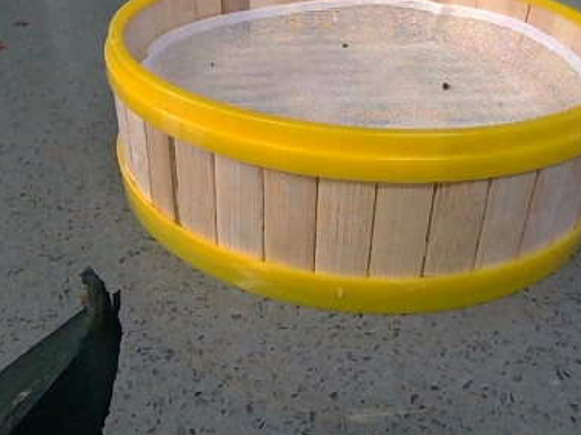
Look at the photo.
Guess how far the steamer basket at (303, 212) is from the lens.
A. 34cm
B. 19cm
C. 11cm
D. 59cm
B.
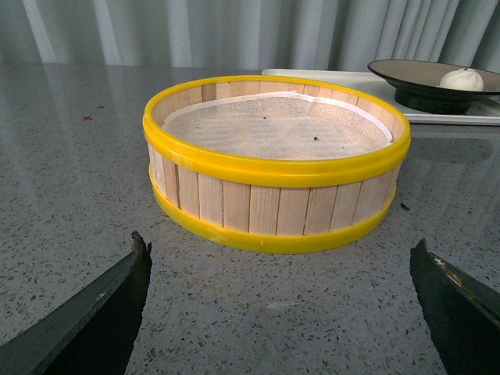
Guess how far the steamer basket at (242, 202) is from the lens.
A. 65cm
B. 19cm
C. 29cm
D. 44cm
B.
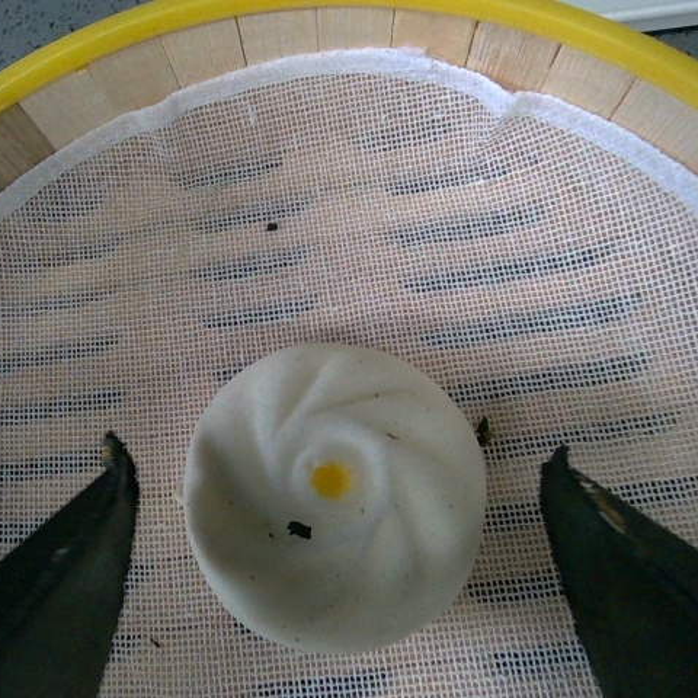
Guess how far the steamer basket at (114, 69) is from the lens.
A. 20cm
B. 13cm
B.
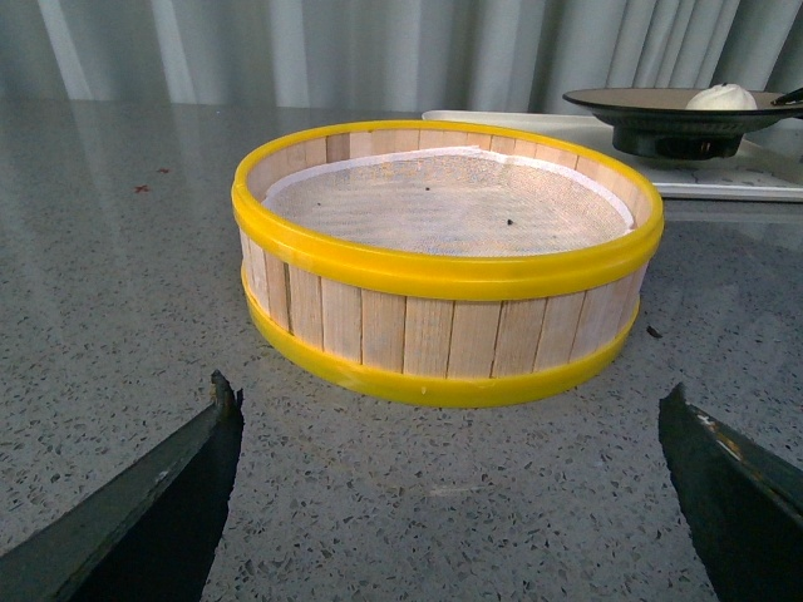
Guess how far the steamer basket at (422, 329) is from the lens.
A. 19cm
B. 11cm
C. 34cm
A.
